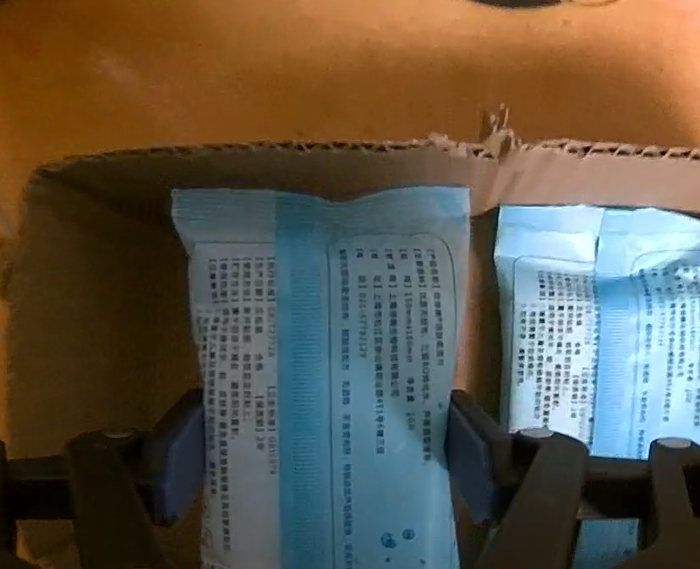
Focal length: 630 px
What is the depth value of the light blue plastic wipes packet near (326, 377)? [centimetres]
13.1

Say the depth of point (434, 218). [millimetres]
139

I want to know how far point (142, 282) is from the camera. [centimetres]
20.3

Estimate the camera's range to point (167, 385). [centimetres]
21.1

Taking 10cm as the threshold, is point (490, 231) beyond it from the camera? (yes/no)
Yes.

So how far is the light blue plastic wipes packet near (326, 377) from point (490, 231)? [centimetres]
8.9

